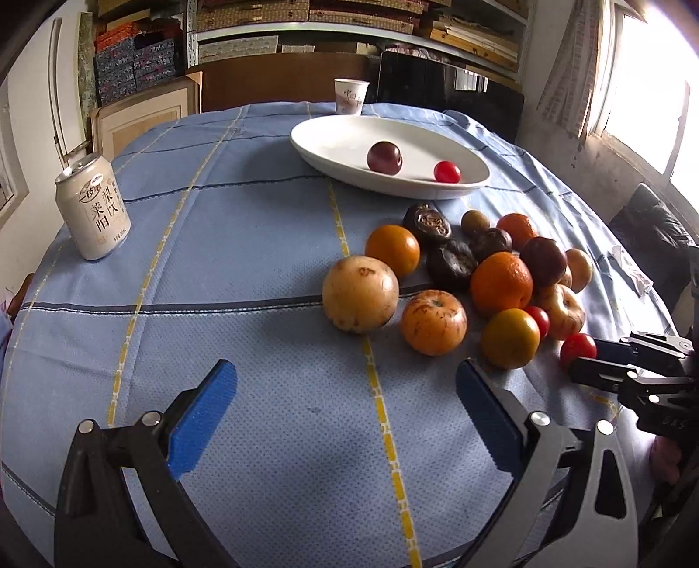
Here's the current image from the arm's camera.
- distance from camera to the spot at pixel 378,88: 1044 mm.
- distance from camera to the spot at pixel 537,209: 318 mm.
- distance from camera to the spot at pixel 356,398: 132 mm.
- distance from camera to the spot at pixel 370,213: 242 mm.
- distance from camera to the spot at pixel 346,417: 124 mm.
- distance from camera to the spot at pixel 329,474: 102 mm.
